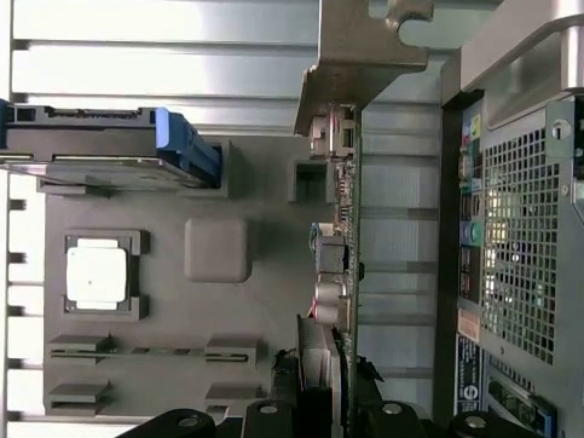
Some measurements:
<question>How much distance separates the camera from the gpu @ [339, 260]? Tell me briefly.</question>
<answer>Measured from the camera, the gpu @ [339, 260] is 0.145 m away.</answer>
<question>Is pixel [486, 176] in excess of 0.1 m from the lens? (yes/no)</question>
<answer>Yes</answer>
<question>Which is the more distant of pixel [25, 150] and pixel [451, 396]? Tell me briefly.</question>
<answer>From the camera's viewpoint, the farther of pixel [25, 150] and pixel [451, 396] is pixel [451, 396].</answer>
<question>How much distance separates the camera from pixel [22, 68]? Tell me briefly.</question>
<answer>The z-distance from the camera to pixel [22, 68] is 0.362 m.</answer>
